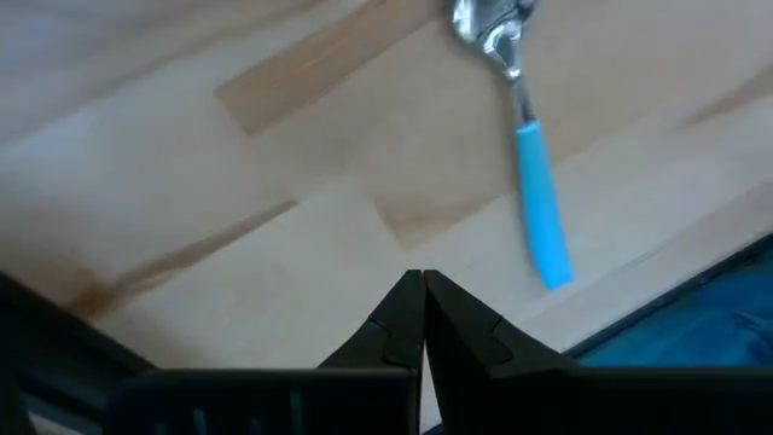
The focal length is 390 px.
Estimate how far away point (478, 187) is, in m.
0.160
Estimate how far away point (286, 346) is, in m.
0.172
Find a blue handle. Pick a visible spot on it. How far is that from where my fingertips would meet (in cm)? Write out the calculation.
Where the fingertips would meet: pixel (425, 289), depth ≈ 11.0 cm
Blue handle: pixel (538, 191), depth ≈ 16.2 cm
Forward = object depth − fingertip depth = 16.2 − 11.0 = 5.2 cm
Right of the fingertips ≈ 5.2 cm
Down from the fingertips ≈ -3.1 cm
Straight-line distance = √(forward² + right² + down²) = √(5.2² + 5.2² + (-3.1)²) = 8.0 cm
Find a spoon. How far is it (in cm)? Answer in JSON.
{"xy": [487, 19], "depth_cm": 12.1}
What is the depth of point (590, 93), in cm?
15.3
